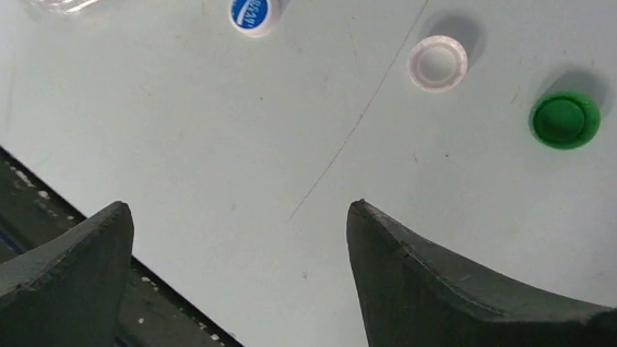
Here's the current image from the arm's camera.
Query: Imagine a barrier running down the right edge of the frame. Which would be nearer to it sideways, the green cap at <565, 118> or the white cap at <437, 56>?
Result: the green cap
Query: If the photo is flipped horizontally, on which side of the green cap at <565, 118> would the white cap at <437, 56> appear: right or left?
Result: right
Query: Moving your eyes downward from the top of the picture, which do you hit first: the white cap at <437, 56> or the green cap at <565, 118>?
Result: the white cap
